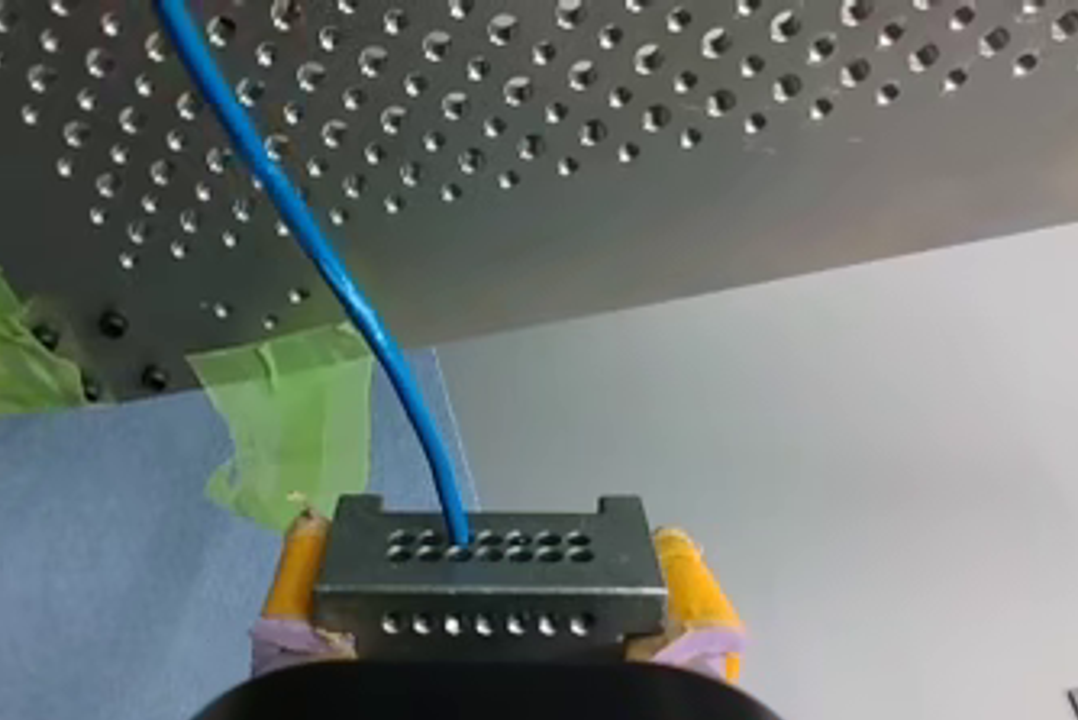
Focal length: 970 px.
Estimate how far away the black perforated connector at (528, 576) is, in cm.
11.3
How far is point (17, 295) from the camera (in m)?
0.36
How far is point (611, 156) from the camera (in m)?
0.32
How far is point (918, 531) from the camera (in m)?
0.68
